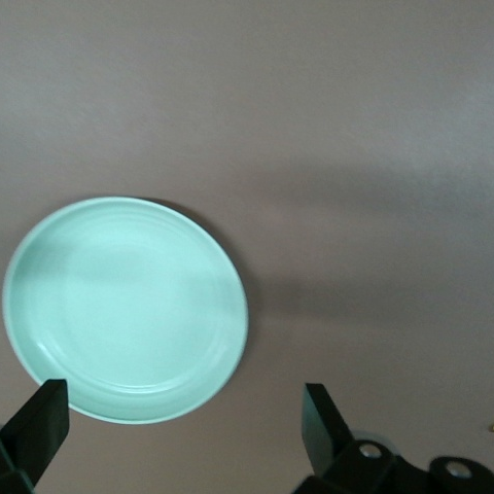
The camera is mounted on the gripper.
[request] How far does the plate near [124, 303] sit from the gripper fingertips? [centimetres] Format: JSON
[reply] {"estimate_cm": 19.4}
